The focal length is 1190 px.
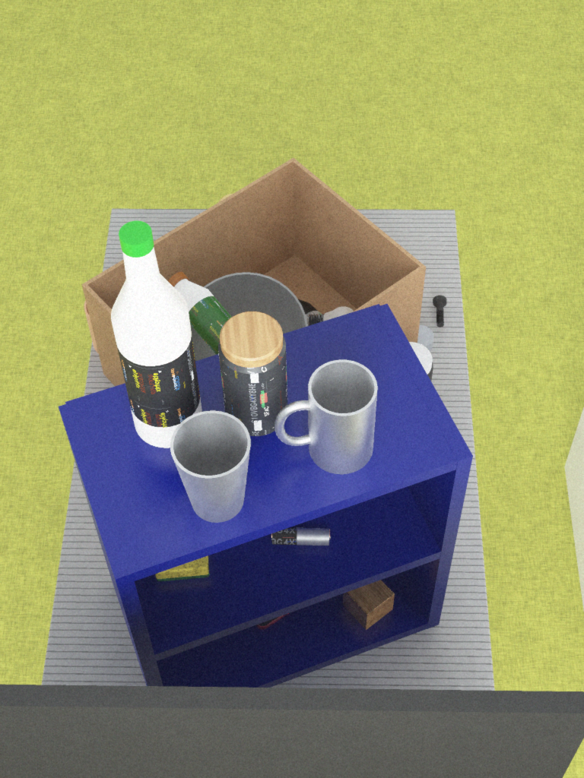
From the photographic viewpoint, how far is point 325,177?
338.0cm

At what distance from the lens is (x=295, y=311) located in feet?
5.83

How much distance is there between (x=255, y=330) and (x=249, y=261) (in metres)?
0.76

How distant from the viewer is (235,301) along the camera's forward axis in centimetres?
181.5

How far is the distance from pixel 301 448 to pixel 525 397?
172.4 cm

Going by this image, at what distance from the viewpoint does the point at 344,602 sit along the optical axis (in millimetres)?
1630

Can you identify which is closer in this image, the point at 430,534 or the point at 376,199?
the point at 430,534

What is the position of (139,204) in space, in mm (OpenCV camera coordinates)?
(-426, -516, 3329)

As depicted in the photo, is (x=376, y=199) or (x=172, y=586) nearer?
(x=172, y=586)

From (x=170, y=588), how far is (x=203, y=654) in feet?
0.69

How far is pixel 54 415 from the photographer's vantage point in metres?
2.92

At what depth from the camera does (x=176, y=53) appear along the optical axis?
3.71 m

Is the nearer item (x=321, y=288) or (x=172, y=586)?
(x=172, y=586)

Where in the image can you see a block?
(369,602)

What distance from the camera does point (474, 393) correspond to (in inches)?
115.55

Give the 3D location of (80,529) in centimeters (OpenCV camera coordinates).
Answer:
(-30.9, 20.5, 173.8)

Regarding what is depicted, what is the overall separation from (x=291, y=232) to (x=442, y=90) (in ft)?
5.83

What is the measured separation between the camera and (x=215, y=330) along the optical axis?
1.69 m

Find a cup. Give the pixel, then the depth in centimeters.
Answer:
[212, 455], 124.4 centimeters
